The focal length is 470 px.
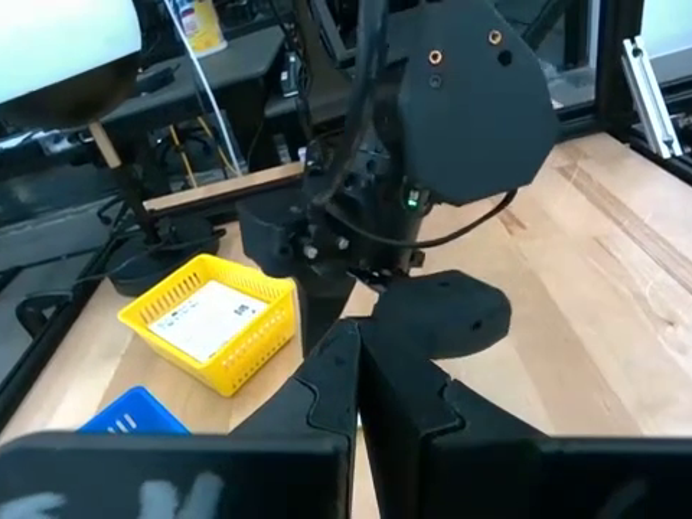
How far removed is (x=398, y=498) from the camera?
0.079 m

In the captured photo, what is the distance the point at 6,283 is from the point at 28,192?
111.7cm

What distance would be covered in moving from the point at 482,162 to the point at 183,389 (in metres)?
0.340

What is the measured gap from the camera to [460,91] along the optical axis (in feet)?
0.623

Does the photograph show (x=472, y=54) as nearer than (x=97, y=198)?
Yes

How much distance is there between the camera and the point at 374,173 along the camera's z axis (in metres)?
0.256

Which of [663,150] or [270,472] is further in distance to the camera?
[663,150]

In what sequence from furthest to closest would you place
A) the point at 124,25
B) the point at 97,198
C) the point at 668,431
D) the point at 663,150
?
the point at 97,198 → the point at 663,150 → the point at 124,25 → the point at 668,431

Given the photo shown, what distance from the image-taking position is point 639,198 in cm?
50.5

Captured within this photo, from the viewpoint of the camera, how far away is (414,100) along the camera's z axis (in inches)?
7.40

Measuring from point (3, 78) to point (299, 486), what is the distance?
1.799ft

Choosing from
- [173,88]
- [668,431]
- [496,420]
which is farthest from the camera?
[173,88]

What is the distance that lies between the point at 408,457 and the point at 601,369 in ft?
1.059

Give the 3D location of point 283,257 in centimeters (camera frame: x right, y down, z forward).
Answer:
(-3.3, -0.1, 24.1)

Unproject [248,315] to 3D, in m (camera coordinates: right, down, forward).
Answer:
(-0.092, 0.052, 0.432)

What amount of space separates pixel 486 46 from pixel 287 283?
27.5 cm

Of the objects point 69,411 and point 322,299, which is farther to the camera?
point 69,411

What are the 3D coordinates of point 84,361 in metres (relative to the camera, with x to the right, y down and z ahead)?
(-0.286, 0.111, 0.488)

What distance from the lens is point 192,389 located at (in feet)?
1.358

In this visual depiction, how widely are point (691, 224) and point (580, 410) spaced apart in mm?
252

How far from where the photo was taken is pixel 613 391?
324 millimetres

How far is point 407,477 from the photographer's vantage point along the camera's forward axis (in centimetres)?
7.3

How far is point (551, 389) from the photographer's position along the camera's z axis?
336mm
